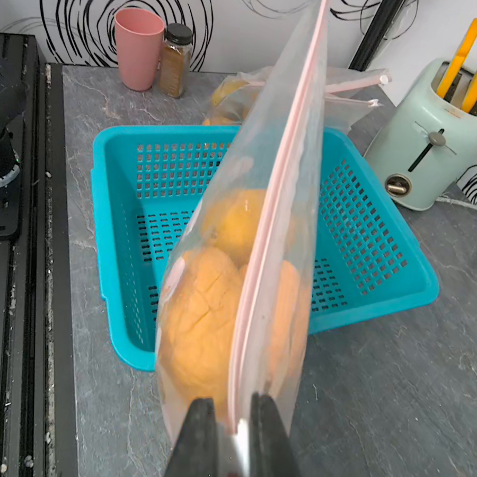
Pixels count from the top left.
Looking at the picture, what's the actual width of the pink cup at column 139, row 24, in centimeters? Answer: Around 7.2 centimeters, I'd say.
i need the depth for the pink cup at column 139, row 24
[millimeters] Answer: 595 millimeters, roughly.
